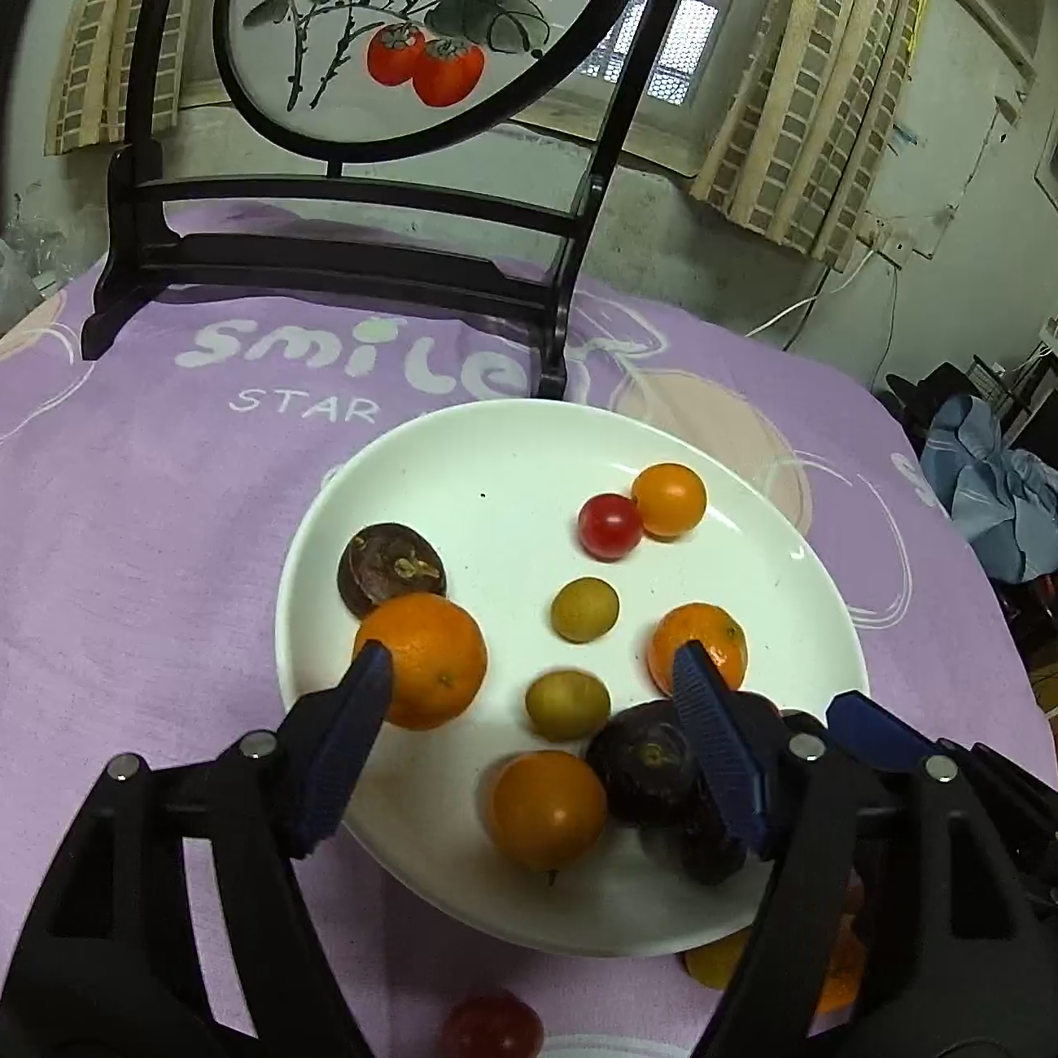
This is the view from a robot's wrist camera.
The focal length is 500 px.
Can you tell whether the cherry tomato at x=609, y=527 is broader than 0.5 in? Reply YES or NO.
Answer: YES
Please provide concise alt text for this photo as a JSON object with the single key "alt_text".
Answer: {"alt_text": "A robotic gripper above a white plate of assorted fruit on a purple cloth, with a dark framed decorative stand behind it."}
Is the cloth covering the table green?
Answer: No, the cloth is purple.
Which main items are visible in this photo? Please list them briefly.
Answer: Plate, assorted fruit, gripper, purple cloth, decorative stand, curtains, window.
